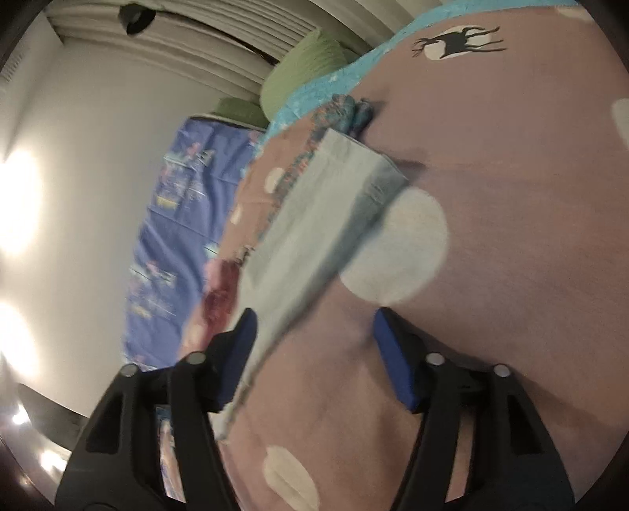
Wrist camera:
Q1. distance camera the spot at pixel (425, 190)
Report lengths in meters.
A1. 0.11 meters

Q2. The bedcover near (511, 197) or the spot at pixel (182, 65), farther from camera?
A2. The spot at pixel (182, 65)

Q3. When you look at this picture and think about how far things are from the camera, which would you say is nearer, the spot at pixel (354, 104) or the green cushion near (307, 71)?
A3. The spot at pixel (354, 104)

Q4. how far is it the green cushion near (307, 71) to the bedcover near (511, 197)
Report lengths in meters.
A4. 0.71 meters

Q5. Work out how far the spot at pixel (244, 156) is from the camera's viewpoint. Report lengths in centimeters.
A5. 94 centimeters

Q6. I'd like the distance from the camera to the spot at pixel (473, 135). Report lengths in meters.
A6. 0.09 meters

